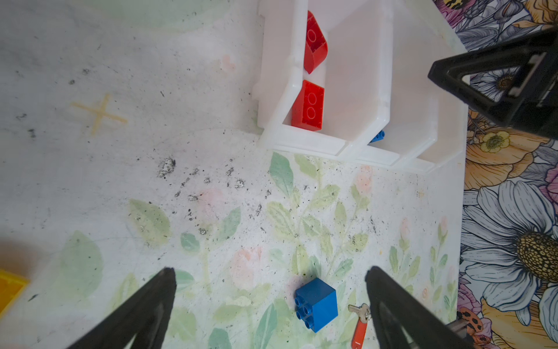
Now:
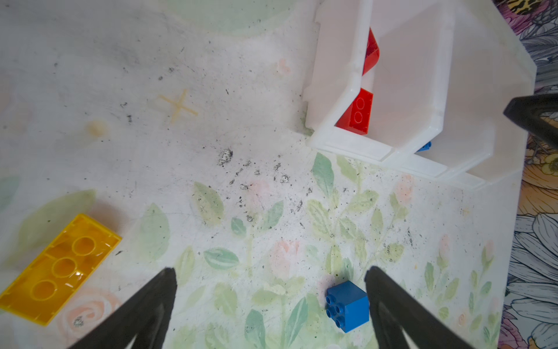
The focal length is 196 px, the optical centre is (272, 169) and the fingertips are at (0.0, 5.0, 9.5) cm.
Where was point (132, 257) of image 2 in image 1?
[53, 299]
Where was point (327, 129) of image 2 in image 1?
[276, 128]
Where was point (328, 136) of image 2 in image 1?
[279, 135]
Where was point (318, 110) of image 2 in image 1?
[266, 108]
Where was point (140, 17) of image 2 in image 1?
[36, 8]
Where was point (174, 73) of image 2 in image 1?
[91, 75]
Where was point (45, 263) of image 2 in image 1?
out of view
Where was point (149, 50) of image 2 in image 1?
[52, 49]
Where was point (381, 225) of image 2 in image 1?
[344, 217]
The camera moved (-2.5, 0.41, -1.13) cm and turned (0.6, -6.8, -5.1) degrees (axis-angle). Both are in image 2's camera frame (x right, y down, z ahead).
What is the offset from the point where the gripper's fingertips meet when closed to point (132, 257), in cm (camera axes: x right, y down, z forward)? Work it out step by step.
Match in image 1: (53, 299)
Lens distortion: small
Without the rotation = (53, 299) rotated by (-0.6, 6.8, 5.1) degrees = (89, 270)
Parallax in x = 89 − 132 = -43 px
Pixels from centre = 89 − 272 = -183 px
Depth = (focal length × move right − pixels from centre × move ahead) ÷ parallax = (196 × (-2.5) − (-183) × (-1.13)) ÷ (-43) = (-490 − 206.79) ÷ (-43) = -696.79 ÷ (-43) = 16.2 cm
Right of the camera ≈ -11.6 cm
Down from the camera ≈ 6.8 cm
Offset = (right, down, depth) − fingertips = (-11.6, 6.8, 16.2) − (0.0, 5.0, 9.5) = (-11.6, 1.8, 6.7) cm
Between the fingers? no
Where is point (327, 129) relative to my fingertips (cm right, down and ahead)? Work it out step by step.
Match in image 1: (276, 128)
Lens distortion: small
Without the rotation = (276, 128) rotated by (-0.6, 6.8, 5.1) degrees = (303, 131)
Parallax in x = 303 − 327 = -24 px
Pixels from centre = 303 − 272 = 31 px
Depth = (focal length × move right − pixels from centre × move ahead) ÷ parallax = (196 × (-2.5) − 31 × (-1.13)) ÷ (-24) = (-490 − (-35.03)) ÷ (-24) = -454.97 ÷ (-24) = 19.0 cm
Right of the camera ≈ 5.3 cm
Down from the camera ≈ -3.6 cm
Offset = (right, down, depth) − fingertips = (5.3, -3.6, 19.0) − (0.0, 5.0, 9.5) = (5.3, -8.6, 9.5) cm
Between the fingers? no
